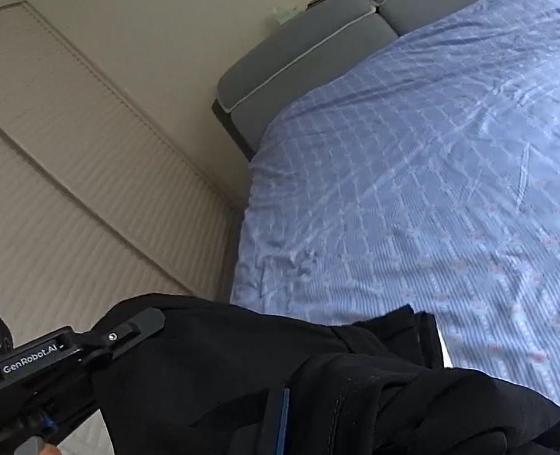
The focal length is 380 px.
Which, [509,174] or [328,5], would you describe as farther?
[328,5]

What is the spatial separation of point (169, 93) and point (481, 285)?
2.074m

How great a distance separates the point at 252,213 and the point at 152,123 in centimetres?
125.2

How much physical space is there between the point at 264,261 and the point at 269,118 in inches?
38.93

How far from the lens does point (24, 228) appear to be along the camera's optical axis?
1.175m

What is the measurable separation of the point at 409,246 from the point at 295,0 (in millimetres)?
1678

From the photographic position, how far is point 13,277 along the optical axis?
1.048 meters

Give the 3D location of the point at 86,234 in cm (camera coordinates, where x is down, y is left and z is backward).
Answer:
(0.1, 79.3, -141.1)

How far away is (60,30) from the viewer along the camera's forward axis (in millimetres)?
1841

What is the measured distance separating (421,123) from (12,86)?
5.807ft

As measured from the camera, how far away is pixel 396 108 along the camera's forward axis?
1140 mm

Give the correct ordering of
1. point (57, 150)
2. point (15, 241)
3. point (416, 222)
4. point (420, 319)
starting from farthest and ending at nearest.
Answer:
point (57, 150)
point (15, 241)
point (416, 222)
point (420, 319)

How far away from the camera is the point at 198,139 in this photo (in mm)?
2269

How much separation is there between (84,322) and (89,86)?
1.386 metres

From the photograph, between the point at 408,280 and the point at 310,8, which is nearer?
the point at 408,280

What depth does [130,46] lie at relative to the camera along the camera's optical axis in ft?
6.357

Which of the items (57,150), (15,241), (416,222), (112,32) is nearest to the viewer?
(416,222)

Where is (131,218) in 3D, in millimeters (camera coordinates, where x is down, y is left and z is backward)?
(-61, 689, -1658)

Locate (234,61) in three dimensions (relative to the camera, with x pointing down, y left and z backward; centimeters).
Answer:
(-95.1, 26.6, -198.7)

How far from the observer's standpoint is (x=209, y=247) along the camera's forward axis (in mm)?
2029

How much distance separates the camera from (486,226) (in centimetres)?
58.7

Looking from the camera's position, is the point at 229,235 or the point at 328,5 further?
the point at 229,235

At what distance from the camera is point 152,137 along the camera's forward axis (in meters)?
2.127
